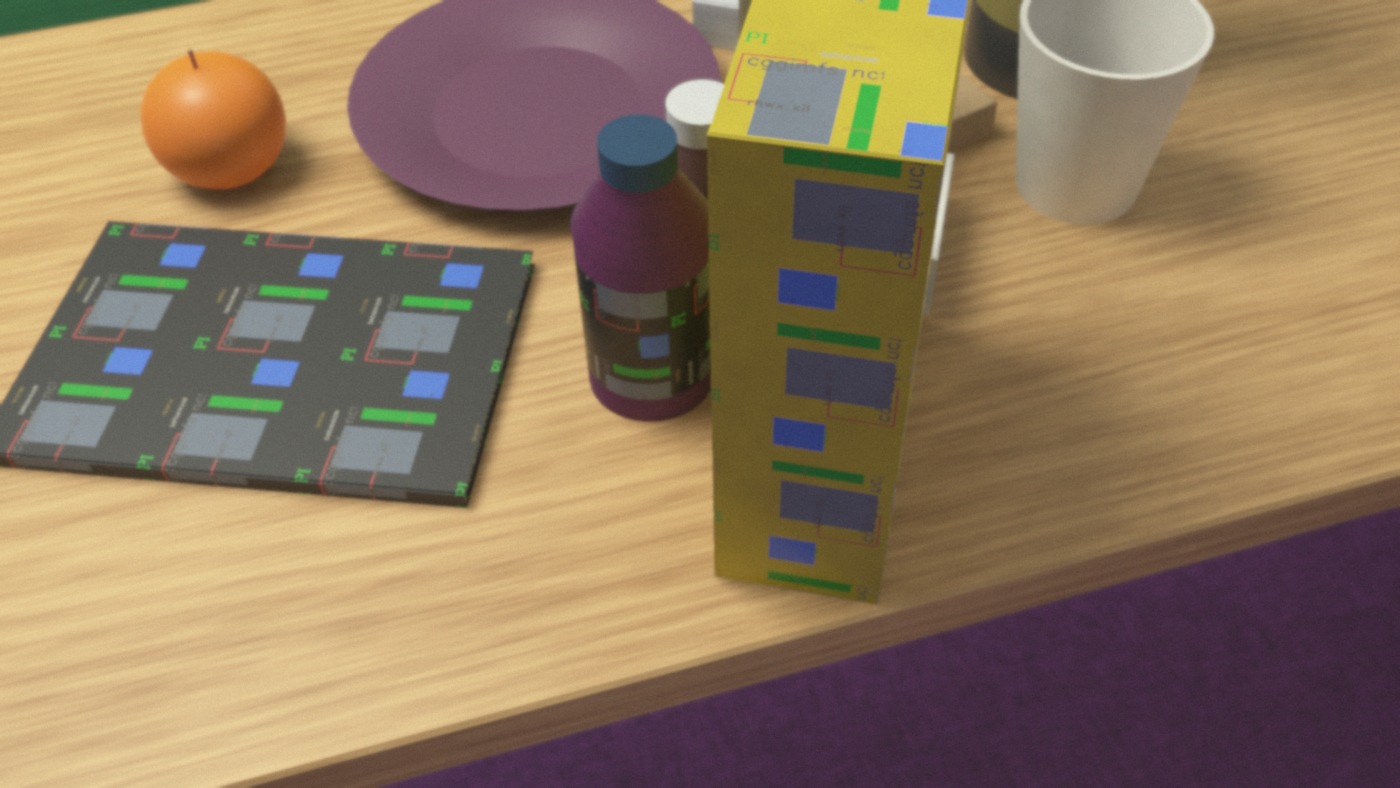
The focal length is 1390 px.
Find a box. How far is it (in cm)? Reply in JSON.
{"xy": [822, 278], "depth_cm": 40.9}
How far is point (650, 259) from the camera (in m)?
0.526
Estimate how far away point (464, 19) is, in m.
0.769
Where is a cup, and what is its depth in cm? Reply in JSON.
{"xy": [1098, 114], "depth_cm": 61.2}
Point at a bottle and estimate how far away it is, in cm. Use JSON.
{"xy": [644, 275], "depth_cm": 52.9}
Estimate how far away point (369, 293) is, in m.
0.637
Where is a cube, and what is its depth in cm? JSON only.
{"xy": [717, 22], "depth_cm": 75.7}
